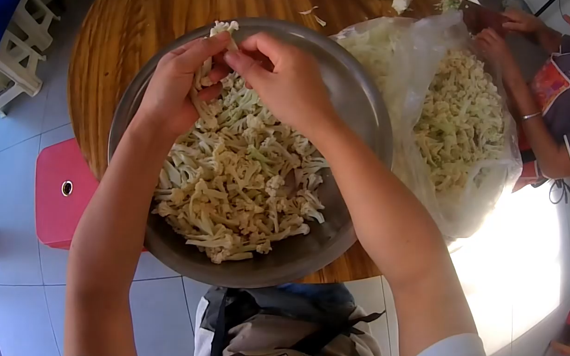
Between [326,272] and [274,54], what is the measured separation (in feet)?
0.988

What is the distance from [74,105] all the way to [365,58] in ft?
1.742

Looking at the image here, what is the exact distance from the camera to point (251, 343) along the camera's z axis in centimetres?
39.7

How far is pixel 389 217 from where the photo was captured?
0.848 feet

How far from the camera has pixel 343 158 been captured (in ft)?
0.854

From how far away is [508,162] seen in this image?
38.1 cm

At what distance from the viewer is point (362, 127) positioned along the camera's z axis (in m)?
0.373

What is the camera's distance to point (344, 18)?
1.661 ft

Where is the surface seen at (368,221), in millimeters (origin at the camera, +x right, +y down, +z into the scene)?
(83, 43, 272)

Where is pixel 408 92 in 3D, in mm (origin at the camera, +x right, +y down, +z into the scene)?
(160, -114, 334)

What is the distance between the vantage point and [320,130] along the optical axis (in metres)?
0.255

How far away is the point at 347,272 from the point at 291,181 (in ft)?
0.517

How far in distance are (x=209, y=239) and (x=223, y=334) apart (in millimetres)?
233

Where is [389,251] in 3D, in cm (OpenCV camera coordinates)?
(10.5, 7.3, 26.5)

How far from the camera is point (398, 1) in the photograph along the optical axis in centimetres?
50.0

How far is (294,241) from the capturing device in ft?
1.245
